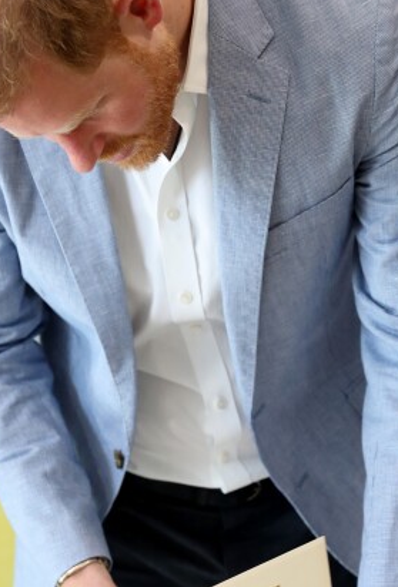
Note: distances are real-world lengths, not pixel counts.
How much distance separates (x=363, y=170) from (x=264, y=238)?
127 mm

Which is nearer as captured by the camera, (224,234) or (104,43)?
(104,43)

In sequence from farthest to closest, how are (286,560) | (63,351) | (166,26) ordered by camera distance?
(63,351) → (166,26) → (286,560)

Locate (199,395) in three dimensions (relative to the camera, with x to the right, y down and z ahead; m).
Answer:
(0.00, 0.12, 1.62)

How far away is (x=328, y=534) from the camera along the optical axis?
1.63m

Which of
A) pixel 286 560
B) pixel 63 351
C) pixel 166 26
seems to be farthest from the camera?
pixel 63 351

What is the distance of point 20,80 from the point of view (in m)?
1.17

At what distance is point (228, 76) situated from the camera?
4.69 ft

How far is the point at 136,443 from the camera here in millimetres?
1656

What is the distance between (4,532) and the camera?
2.86 metres

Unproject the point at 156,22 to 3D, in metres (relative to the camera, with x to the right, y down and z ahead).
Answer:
(-0.04, -0.24, 1.30)

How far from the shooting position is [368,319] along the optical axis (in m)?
1.52

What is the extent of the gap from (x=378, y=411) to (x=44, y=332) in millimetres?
448

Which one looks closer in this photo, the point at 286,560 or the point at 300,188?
the point at 286,560

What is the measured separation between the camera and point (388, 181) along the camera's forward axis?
146 cm

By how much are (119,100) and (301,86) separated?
0.25 metres

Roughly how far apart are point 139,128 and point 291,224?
233mm

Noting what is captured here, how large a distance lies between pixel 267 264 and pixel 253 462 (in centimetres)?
27

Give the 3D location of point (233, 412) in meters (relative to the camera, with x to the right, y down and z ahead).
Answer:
(0.04, 0.13, 1.59)

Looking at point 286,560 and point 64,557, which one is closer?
point 286,560

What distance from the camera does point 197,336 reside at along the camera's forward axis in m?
1.56

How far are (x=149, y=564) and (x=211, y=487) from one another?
0.12 metres

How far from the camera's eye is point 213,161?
1.46 meters
